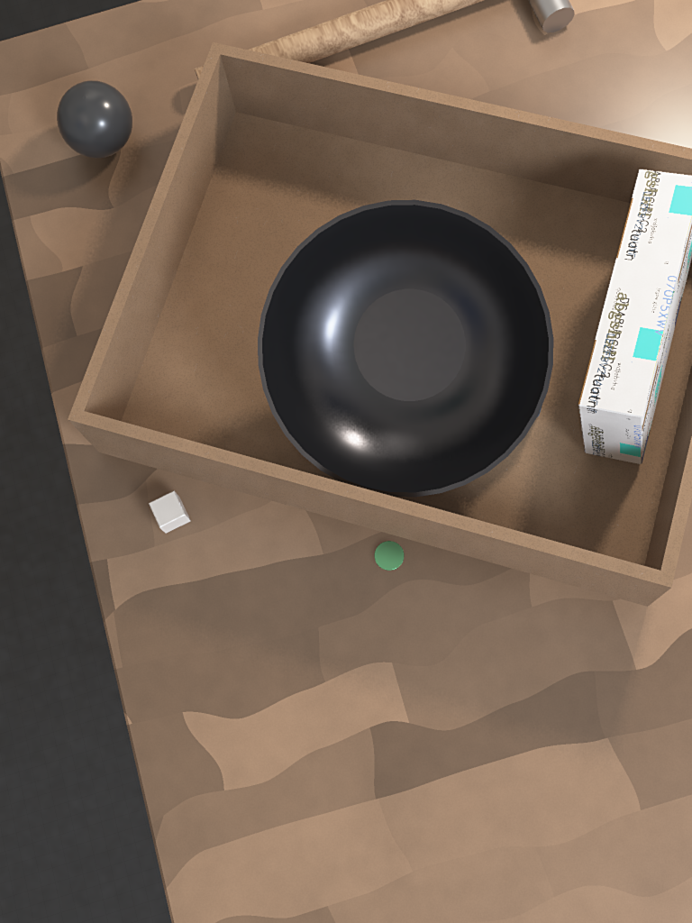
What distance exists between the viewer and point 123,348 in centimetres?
77.4

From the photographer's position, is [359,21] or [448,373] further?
[359,21]

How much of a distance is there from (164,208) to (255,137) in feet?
0.423

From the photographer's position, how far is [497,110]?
777 mm

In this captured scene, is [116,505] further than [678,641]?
Yes

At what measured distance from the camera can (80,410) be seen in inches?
28.92

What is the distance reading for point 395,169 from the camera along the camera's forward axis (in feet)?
2.792

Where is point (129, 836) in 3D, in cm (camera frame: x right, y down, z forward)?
(-28.5, 49.2, 146.0)

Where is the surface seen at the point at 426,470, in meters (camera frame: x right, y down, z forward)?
(0.054, 0.006, 0.740)

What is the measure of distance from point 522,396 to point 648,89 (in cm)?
30.5

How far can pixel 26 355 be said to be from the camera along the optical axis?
5.453ft

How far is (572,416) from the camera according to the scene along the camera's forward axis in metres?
0.787

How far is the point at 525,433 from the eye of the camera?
703mm

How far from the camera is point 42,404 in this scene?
5.376 feet

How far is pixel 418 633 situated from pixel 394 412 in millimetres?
151

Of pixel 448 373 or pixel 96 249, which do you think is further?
pixel 96 249

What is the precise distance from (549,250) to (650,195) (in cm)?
10.7
